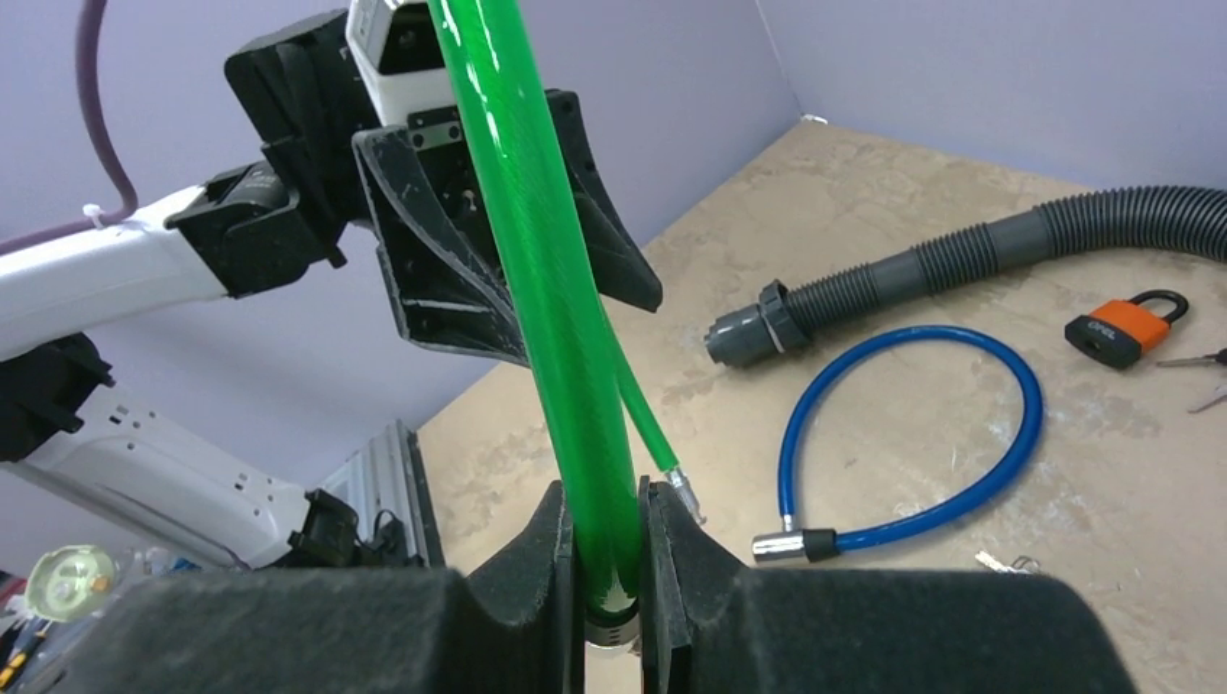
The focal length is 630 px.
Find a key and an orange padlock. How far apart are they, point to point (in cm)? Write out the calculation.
Key: at (1198, 360), depth ≈ 41.4 cm
Orange padlock: at (1122, 331), depth ≈ 43.0 cm
Difference in the image plane ≈ 4.3 cm
Depth difference = 43.0 - 41.4 = 1.6 cm
Distance = √(difference in the image plane² + depth difference²) = √(4.3² + 1.6²) = 4.6 cm
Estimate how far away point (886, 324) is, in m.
0.573
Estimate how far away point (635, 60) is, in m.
0.800
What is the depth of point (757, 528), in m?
0.505
